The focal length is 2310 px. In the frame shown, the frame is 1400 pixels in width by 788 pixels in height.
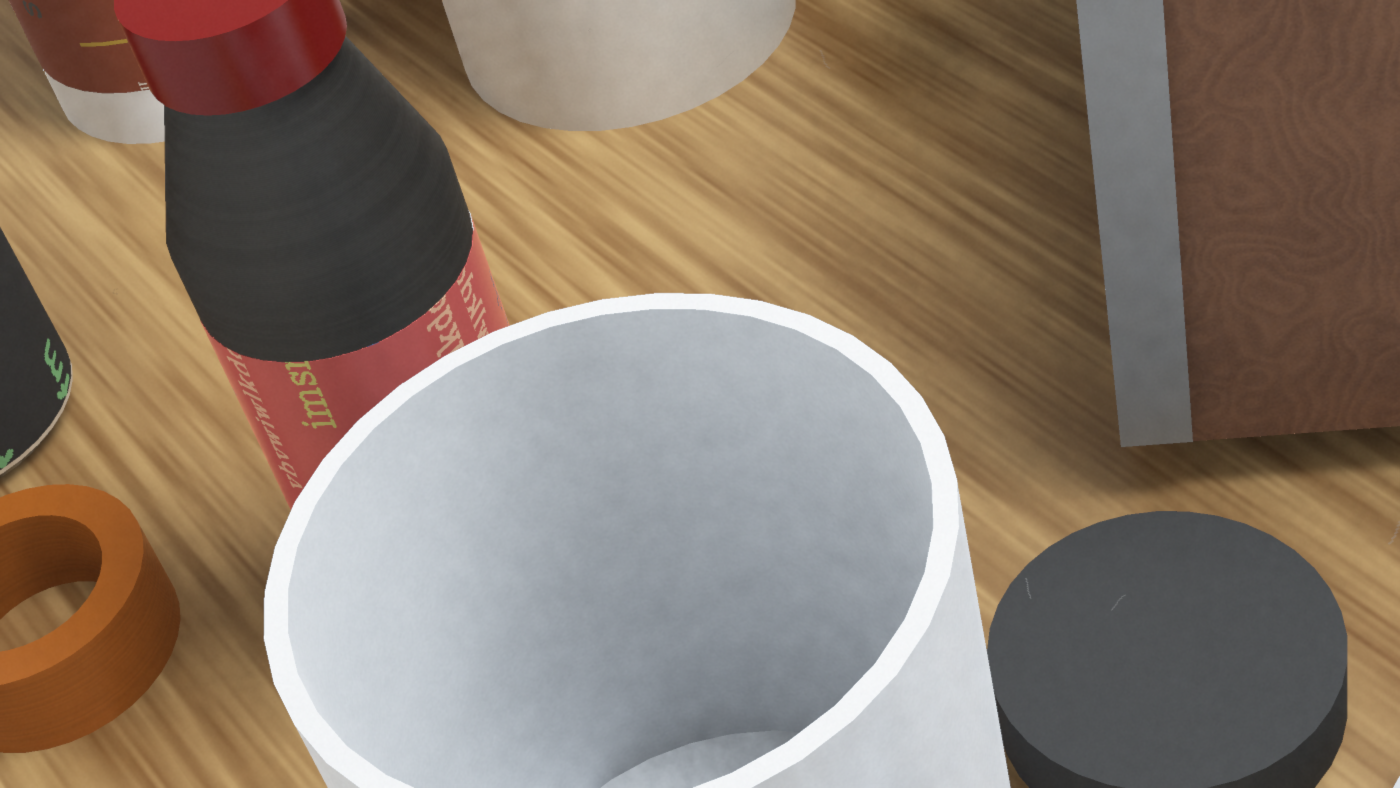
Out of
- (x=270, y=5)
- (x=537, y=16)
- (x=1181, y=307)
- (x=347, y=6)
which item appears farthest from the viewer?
(x=347, y=6)

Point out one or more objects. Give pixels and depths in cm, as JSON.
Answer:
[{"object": "cap", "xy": [1169, 659], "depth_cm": 35.9}]

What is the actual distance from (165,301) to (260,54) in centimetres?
18.6

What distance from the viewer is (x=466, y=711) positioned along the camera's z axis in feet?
1.122

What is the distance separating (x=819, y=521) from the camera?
332 millimetres

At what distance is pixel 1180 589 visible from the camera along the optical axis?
0.368 meters

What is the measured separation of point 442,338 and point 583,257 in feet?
0.410

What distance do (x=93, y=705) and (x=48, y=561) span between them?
0.127 ft

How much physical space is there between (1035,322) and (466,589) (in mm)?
149

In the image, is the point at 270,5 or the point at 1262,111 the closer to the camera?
the point at 270,5

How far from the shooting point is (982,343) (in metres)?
0.436

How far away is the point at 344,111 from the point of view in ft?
1.090

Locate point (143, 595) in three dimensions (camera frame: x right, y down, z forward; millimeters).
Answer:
(-99, 36, 411)

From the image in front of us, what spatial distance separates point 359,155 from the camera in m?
0.334

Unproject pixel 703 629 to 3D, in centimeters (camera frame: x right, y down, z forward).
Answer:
(0.1, 3.7, 35.9)

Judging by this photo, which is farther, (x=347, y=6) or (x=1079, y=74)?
(x=347, y=6)

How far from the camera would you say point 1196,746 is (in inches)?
13.64

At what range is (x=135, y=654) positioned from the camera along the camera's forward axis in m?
0.411
